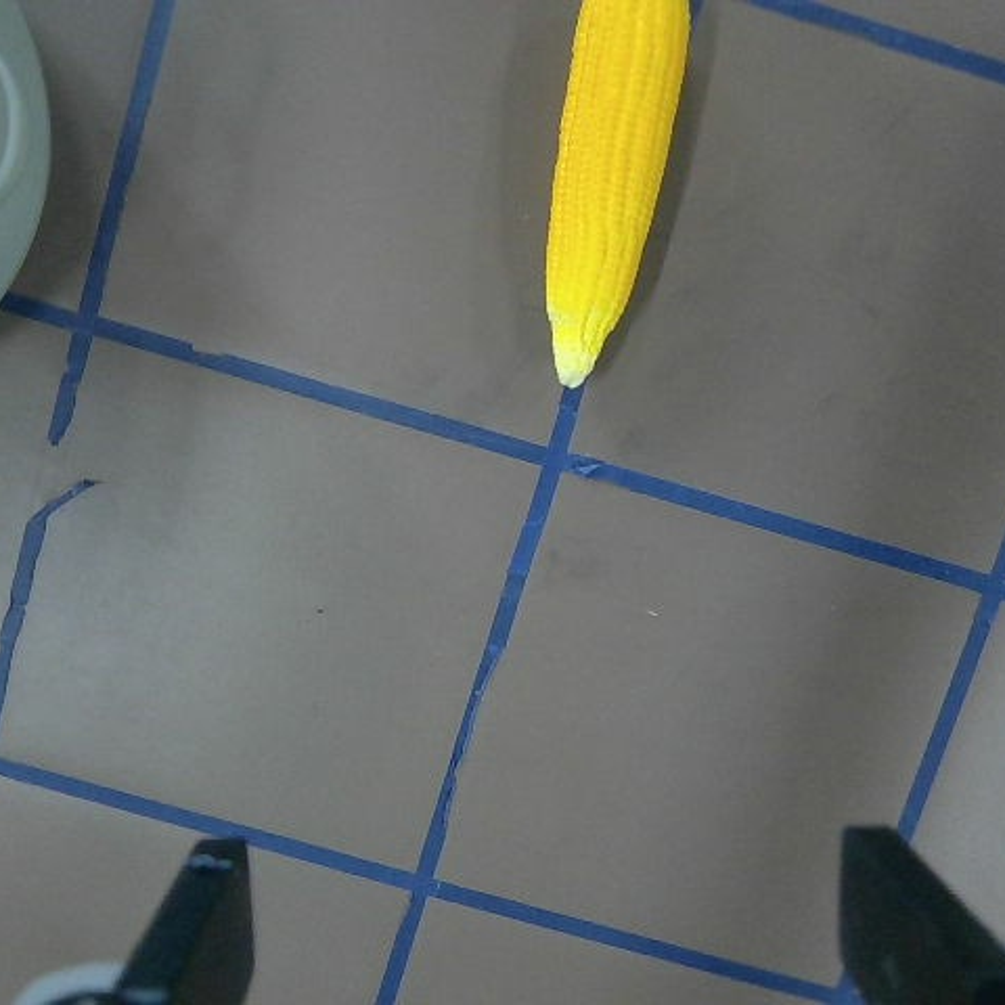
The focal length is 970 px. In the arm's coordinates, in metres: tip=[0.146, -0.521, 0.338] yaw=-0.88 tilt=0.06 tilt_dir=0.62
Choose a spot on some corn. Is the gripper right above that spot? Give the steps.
Corn: pixel (627, 68)
Where the gripper would land: (494, 588)
Offset right in the picture ≈ 0.062 m
Offset up in the picture ≈ 0.235 m
Picture right, in the arm's axes = (cos(yaw), sin(yaw)) = (cos(-0.88), sin(-0.88)) = (0.637, -0.771)
Picture up, in the arm's axes = (-sin(yaw), cos(yaw)) = (0.771, 0.637)
Move = offset right × picture right + offset up × picture up = 0.062 × (0.637, -0.771) + 0.235 × (0.771, 0.637) = (0.221, 0.102) m
Target = tip + move = (0.146, -0.521) + (0.221, 0.102) = (0.367, -0.419) m
Distance to move = √(0.221² + 0.102²) = 0.243 m
Lined up (within 0.02 m)? 0.243 ≥ 0.02, so no
